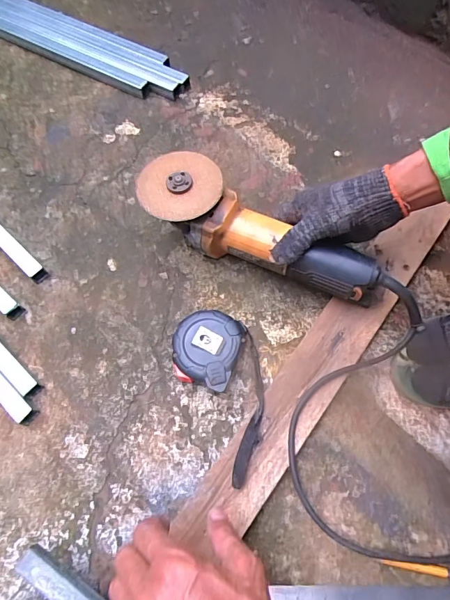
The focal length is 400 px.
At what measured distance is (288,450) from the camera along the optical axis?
1.331 feet

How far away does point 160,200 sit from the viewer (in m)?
0.443

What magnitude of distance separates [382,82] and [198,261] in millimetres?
423

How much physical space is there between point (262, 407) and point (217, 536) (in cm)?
13.9

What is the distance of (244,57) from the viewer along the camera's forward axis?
26.01 inches

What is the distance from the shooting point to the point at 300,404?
420 millimetres

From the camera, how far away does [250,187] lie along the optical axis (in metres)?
0.558

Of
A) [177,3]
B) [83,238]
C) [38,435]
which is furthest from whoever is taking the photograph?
[177,3]

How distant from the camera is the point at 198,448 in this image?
16.65 inches

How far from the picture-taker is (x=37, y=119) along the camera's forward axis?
0.610m

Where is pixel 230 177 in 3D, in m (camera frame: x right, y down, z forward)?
(0.008, -0.173, 0.564)

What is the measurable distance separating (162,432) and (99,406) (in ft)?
0.251

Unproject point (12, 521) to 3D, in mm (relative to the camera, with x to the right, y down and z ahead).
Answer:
(-211, 221, 396)

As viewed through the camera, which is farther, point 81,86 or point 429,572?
point 81,86

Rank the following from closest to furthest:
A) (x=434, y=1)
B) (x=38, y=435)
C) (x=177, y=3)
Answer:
(x=38, y=435), (x=434, y=1), (x=177, y=3)

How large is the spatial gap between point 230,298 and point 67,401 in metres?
0.221

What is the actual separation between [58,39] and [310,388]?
0.666 m

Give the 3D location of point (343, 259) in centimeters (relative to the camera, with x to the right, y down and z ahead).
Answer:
(12.8, -4.3, 43.3)

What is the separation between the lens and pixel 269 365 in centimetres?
45.8

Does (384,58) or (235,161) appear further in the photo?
(384,58)

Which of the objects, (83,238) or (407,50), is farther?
(407,50)

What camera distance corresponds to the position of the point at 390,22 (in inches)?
25.94

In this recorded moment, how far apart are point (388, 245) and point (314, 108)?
0.863 ft
